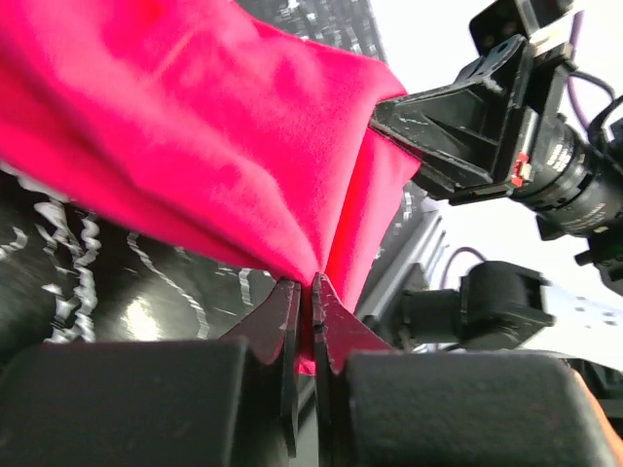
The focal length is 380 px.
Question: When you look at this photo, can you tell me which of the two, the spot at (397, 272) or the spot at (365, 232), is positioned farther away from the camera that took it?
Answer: spot at (397, 272)

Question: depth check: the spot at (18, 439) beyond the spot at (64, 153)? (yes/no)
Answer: No

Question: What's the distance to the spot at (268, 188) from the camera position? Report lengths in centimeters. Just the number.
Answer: 14.3

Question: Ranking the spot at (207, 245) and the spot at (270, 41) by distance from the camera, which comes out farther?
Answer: spot at (270, 41)

